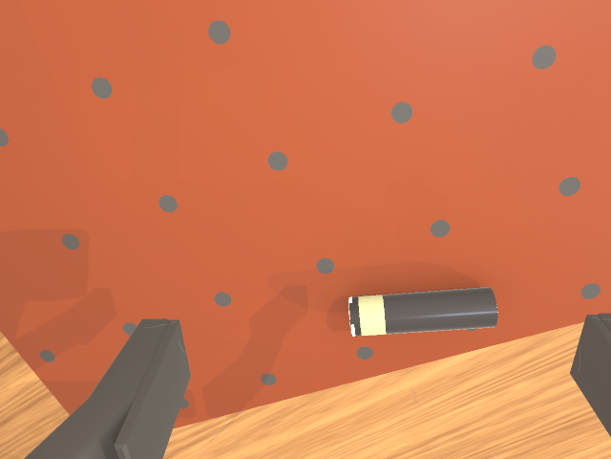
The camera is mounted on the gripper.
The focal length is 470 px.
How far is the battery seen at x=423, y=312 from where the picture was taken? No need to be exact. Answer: 21 centimetres
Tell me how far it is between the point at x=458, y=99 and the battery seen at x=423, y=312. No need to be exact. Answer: 9 centimetres
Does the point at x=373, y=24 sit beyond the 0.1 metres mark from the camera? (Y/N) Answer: Y
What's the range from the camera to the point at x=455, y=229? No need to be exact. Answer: 21 centimetres
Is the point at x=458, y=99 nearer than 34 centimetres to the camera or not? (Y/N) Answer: Y
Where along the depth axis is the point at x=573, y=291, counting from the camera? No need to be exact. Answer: 22 centimetres
